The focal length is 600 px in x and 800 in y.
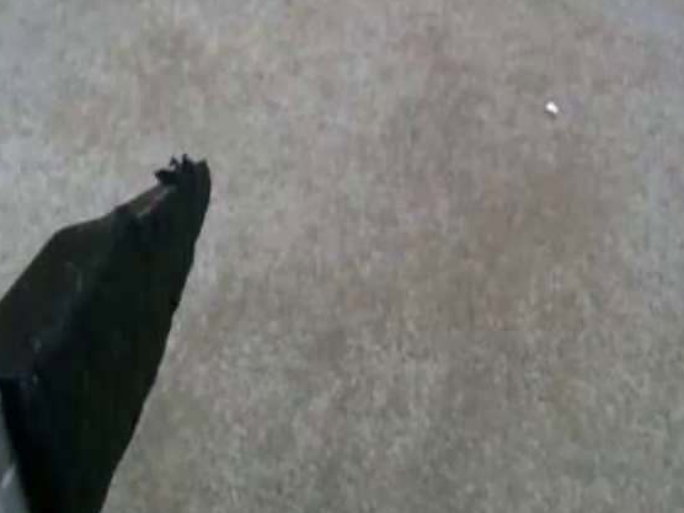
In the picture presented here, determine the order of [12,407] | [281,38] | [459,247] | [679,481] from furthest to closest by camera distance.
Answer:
[281,38], [459,247], [679,481], [12,407]

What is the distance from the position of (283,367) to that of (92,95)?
0.155 metres

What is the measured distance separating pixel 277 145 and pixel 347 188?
40mm

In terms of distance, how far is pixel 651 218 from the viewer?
0.865 ft

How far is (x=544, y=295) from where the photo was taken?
0.242 meters

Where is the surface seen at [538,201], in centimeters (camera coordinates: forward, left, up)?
(26.9, -9.1, 1.9)

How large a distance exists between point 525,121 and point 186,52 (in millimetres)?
180

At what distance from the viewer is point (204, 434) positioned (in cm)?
21.5

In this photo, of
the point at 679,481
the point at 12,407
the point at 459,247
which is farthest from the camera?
the point at 459,247

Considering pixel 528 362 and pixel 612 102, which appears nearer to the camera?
pixel 528 362

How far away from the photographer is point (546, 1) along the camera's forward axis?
1.157 feet

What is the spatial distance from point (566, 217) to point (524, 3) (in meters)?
0.137

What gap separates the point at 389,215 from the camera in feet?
0.868

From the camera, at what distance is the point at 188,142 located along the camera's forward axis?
0.942 ft

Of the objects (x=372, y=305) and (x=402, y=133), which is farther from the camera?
(x=402, y=133)

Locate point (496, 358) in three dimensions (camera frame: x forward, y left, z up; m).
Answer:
(0.228, -0.060, -0.029)

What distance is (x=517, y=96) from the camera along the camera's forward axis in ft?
1.004

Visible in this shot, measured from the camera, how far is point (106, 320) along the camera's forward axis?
0.089 metres

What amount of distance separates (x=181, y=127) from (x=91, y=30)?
0.082 metres

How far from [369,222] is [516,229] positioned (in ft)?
0.214

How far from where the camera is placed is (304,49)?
0.324 metres

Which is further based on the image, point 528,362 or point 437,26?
point 437,26

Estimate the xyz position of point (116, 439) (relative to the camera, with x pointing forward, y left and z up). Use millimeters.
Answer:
(93, 32, -20)
